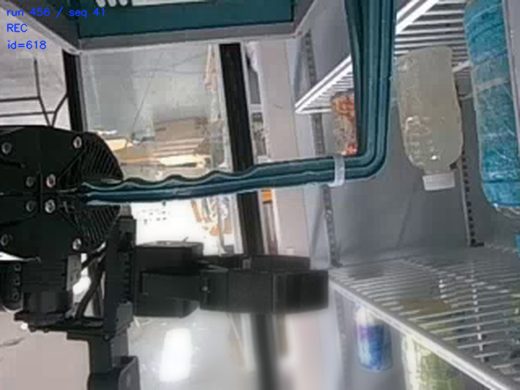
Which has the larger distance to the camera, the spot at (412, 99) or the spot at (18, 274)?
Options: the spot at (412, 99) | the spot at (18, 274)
the spot at (412, 99)
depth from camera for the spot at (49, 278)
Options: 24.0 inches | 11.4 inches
11.4 inches
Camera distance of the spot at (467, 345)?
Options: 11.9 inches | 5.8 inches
11.9 inches
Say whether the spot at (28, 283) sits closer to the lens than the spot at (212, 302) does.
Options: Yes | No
No
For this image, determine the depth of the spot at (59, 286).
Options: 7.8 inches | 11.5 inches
11.5 inches
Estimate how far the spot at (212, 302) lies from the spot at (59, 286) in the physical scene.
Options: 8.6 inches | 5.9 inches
5.9 inches
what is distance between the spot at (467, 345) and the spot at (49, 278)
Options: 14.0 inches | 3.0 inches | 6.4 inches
14.0 inches
